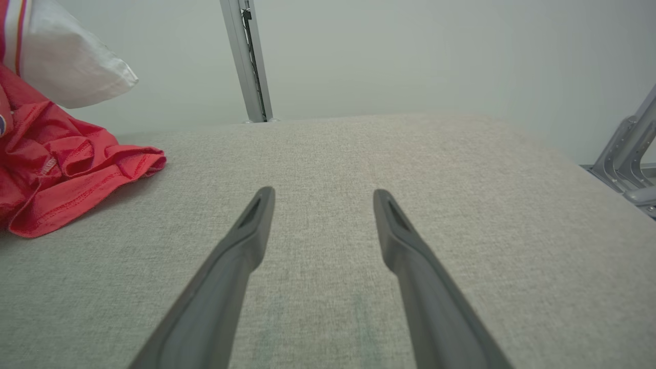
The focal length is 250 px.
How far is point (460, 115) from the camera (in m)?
0.35
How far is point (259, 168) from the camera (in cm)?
25.0
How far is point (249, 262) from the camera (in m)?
0.08
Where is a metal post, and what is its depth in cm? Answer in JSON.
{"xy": [246, 62], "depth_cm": 56.2}
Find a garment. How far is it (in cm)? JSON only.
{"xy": [56, 164], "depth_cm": 21.0}
